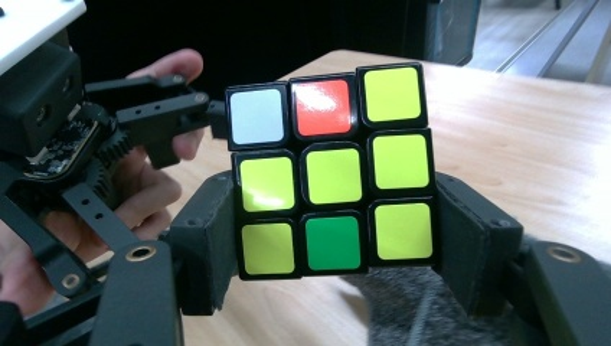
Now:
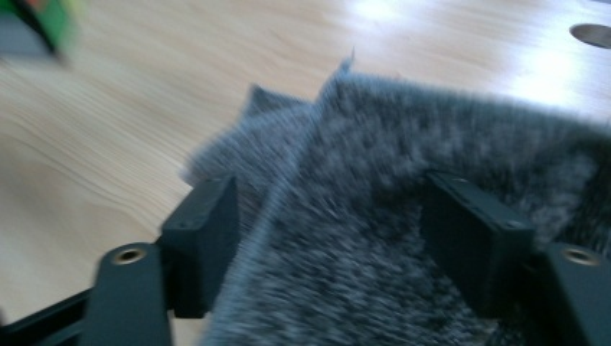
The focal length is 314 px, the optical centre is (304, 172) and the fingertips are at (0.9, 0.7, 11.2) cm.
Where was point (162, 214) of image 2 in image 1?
[318, 298]
